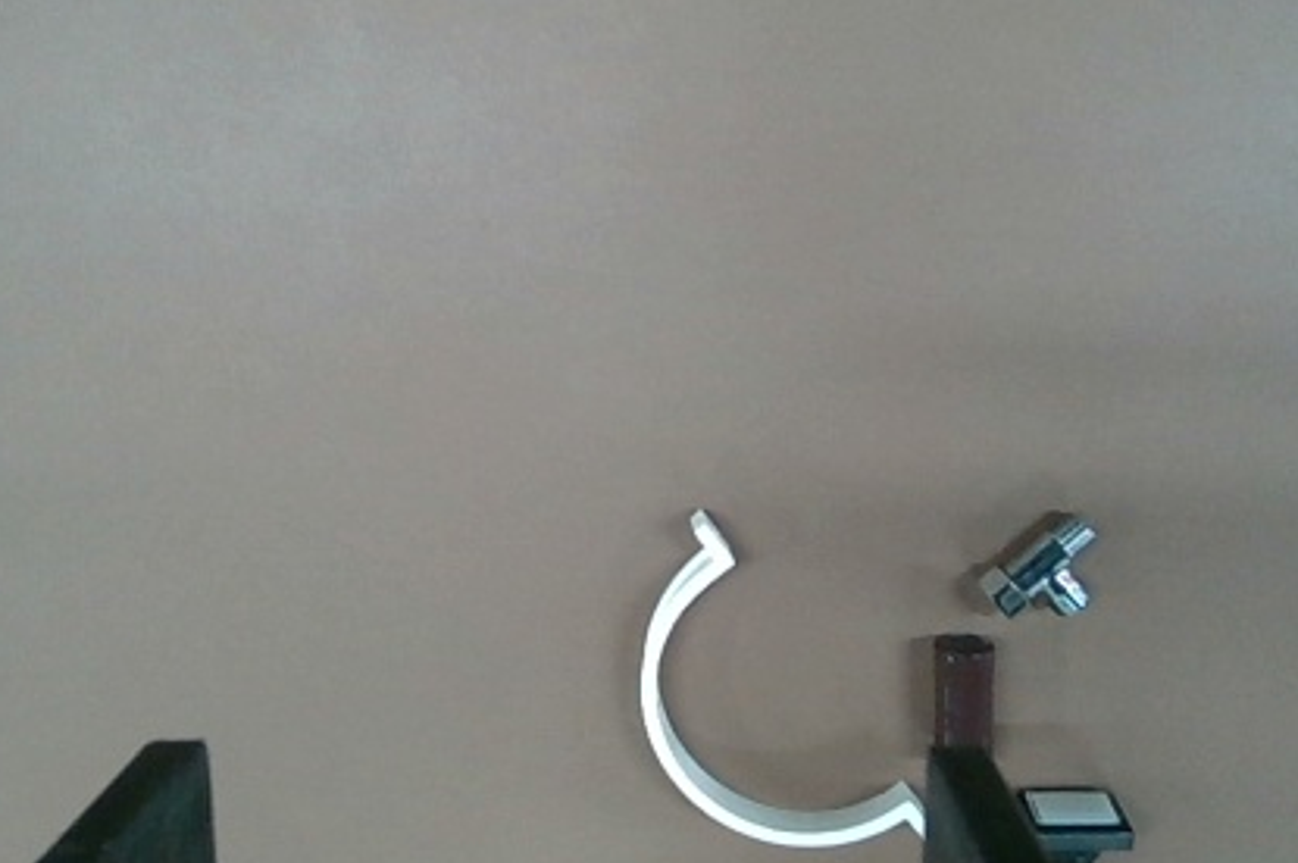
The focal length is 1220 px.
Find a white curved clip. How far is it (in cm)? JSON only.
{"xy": [777, 827], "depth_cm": 60.7}
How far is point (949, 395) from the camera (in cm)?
59.6
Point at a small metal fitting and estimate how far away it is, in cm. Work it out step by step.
Pixel: (1027, 576)
Endpoints: (1001, 610), (1095, 537)
Span in pixels = √((1095 - 1001)² + (610 - 537)²) = 119 px
Physical span ≈ 5.7 cm
Depth = focal length · physical span / span in pixels = 1220 · 5.7 / 119 = 58.4 cm
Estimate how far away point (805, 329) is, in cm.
59.6
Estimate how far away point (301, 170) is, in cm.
59.9
